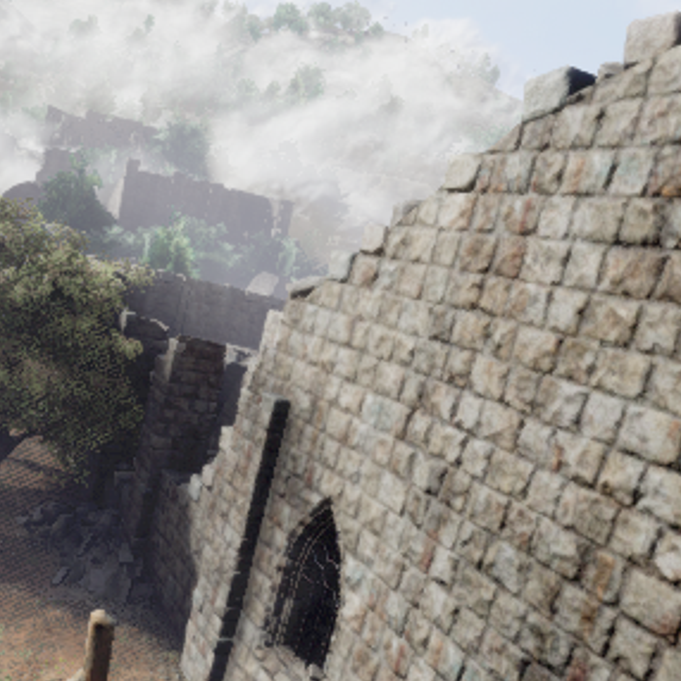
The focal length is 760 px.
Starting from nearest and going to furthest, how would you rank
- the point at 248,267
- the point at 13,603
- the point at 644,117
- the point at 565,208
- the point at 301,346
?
1. the point at 644,117
2. the point at 565,208
3. the point at 301,346
4. the point at 13,603
5. the point at 248,267

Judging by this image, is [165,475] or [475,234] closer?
[475,234]

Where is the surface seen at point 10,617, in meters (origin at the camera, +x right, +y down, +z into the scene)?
(-6.85, 5.76, 14.53)

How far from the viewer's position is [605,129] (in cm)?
855

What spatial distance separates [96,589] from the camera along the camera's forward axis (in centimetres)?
1679

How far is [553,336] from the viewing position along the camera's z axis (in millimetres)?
8655

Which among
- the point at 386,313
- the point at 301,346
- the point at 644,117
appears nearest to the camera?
the point at 644,117

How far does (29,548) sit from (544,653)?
14.4m

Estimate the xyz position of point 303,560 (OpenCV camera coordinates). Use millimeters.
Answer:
(-670, 3779, 12661)

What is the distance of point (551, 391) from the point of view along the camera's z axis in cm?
854

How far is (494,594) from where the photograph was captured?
8.65m

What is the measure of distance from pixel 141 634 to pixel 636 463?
38.5 ft

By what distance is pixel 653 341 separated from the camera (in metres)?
7.62

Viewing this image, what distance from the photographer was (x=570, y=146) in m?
8.93

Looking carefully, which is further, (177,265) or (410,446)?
(177,265)

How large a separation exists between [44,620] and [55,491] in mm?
8638

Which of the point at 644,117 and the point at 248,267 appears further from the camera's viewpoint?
the point at 248,267

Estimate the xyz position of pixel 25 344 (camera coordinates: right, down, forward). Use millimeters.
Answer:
(-7186, 108, 16525)

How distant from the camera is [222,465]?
15.1 metres

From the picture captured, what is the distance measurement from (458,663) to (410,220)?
5926 millimetres

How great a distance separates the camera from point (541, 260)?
8995mm

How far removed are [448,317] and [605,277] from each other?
2.36m

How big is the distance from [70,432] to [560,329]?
12.9m
